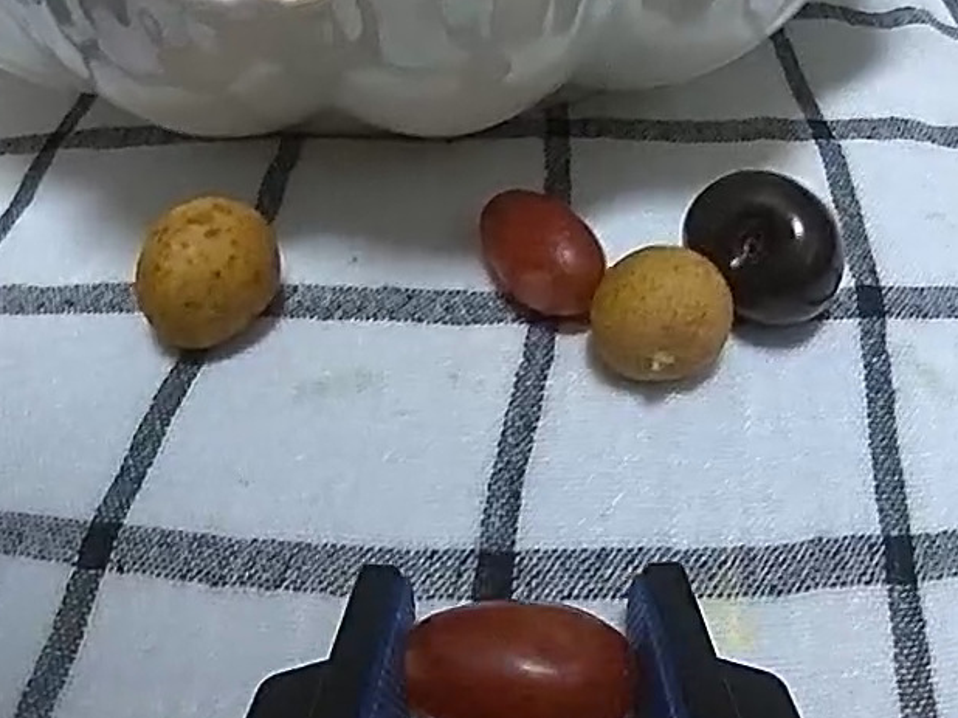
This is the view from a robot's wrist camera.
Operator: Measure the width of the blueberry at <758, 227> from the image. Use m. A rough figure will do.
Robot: 0.03m wide.
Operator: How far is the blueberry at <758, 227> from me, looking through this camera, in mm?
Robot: I'd say 155mm.
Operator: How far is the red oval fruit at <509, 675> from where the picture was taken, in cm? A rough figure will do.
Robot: About 11cm.
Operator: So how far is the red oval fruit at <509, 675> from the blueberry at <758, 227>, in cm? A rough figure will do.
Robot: About 9cm.
